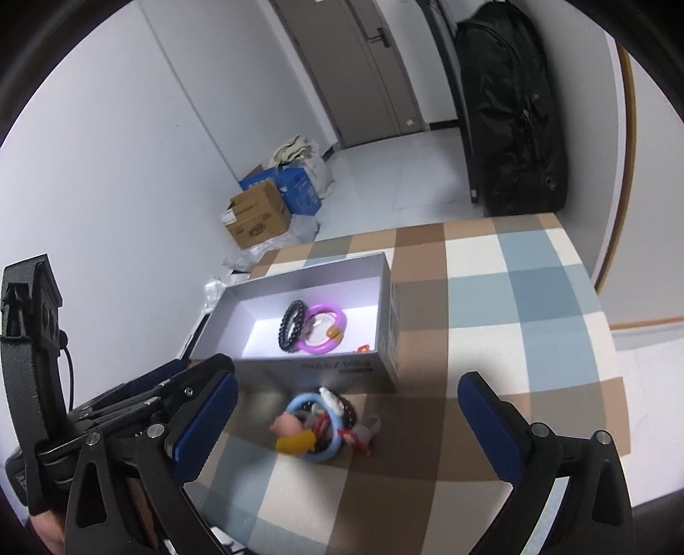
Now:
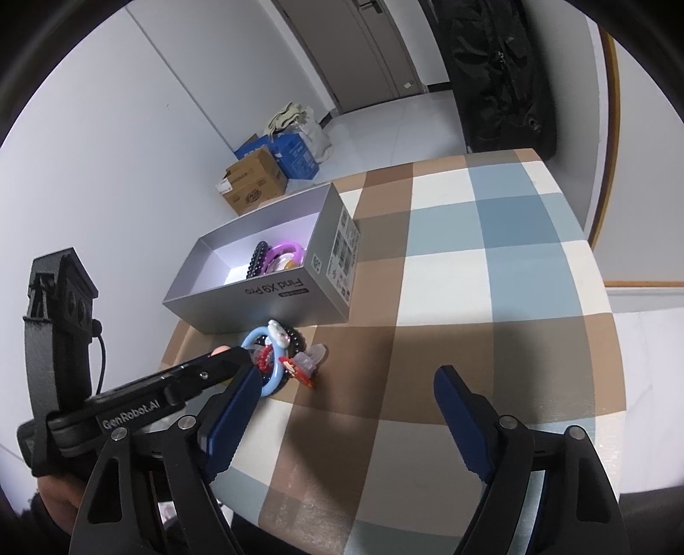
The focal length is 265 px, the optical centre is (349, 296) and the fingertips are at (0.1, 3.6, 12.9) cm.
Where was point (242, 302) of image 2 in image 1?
[295, 372]
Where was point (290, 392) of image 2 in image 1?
[347, 458]
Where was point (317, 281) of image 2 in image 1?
[384, 363]
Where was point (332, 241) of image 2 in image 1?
[388, 317]
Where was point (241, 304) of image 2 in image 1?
[293, 373]
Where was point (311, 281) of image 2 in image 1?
[380, 363]
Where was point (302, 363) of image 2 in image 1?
[362, 434]
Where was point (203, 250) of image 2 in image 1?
[230, 301]
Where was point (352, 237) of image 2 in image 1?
[397, 305]
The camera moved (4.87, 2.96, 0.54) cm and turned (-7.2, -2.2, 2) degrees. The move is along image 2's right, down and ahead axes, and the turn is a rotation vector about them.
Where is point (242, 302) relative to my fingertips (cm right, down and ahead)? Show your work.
Same point in image 1: (295, 372)
Lens distortion: small
With the camera's turn undone = (295, 372) rotated by (7.2, 2.2, -2) degrees = (309, 338)
Parallax in x = 309 - 242 = 67 px
Pixels from centre = 309 - 349 = -40 px
Depth = (focal length * move right - pixels from centre * move ahead) / parallax = (265 * 4.87 - (-40) * 0.54) / 67 = (1290.55 - (-21.6)) / 67 = 1312.15 / 67 = 19.6 cm
Right of the camera ~ -8.4 cm
Down from the camera ~ 0.5 cm
Offset = (right, down, depth) - fingertips = (-8.4, 0.5, 19.6) - (0.1, 3.6, 12.9) = (-8.5, -3.1, 6.7) cm
Between the fingers? no
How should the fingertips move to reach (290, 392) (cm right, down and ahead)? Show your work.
Same point in image 1: (347, 458)
Lens distortion: large, but it mostly cancels out here
With the camera's turn undone = (347, 458) rotated by (7.2, 2.2, -2) degrees = (362, 415)
Parallax in x = 362 - 290 = 72 px
Pixels from centre = 362 - 349 = 13 px
Depth = (focal length * move right - pixels from centre * move ahead) / parallax = (265 * 4.87 - 13 * 0.54) / 72 = (1290.55 - 7.02) / 72 = 1283.53 / 72 = 17.8 cm
Right of the camera ~ -4.2 cm
Down from the camera ~ 6.9 cm
Offset = (right, down, depth) - fingertips = (-4.2, 6.9, 17.8) - (0.1, 3.6, 12.9) = (-4.3, 3.3, 4.9) cm
Between the fingers? no
